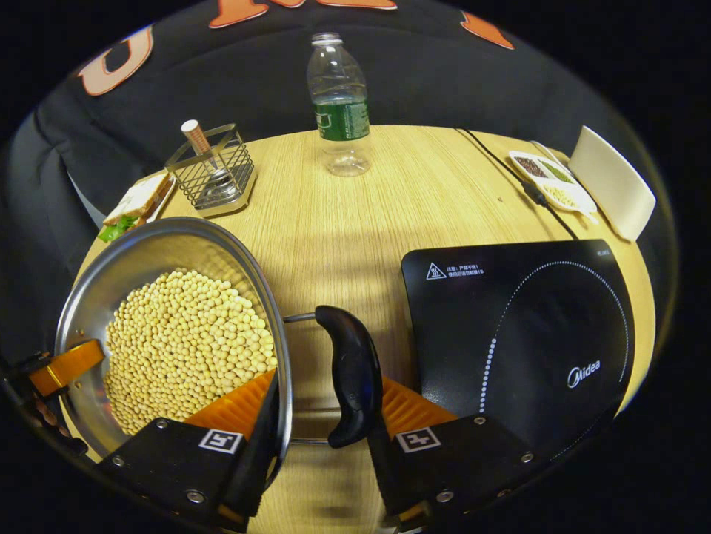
is pixel (167, 325) closer than 320 mm to the camera
A. No
B. Yes
Answer: B
is pixel (228, 294) closer than 300 mm to the camera
A. Yes
B. No
Answer: A
is pixel (227, 397) closer than 40 mm to the camera
A. Yes
B. No
Answer: B
is pixel (432, 388) closer than 64 mm to the camera
A. Yes
B. No
Answer: B
